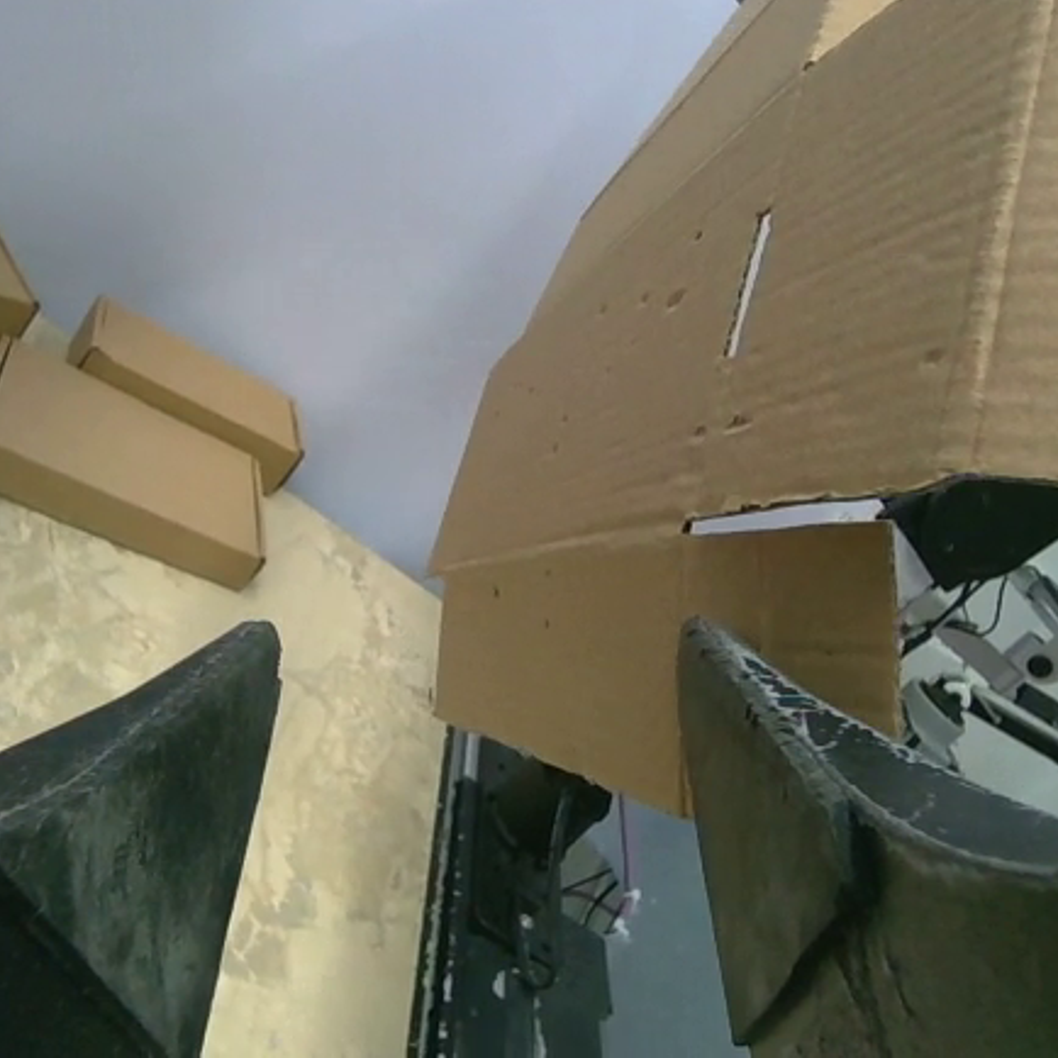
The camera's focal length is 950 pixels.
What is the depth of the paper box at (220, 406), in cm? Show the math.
Real size ≈ 19.3 cm
Endpoints: (86, 317), (299, 458)
Apparent size = √((299 − 86)² + (458 − 317)²) = 255 px
Distance = focal length × real size ÷ apparent size = 950 × 19.3 ÷ 255 = 71.9 cm
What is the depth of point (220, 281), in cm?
82.2
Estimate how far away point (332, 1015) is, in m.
0.47
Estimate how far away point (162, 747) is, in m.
0.10
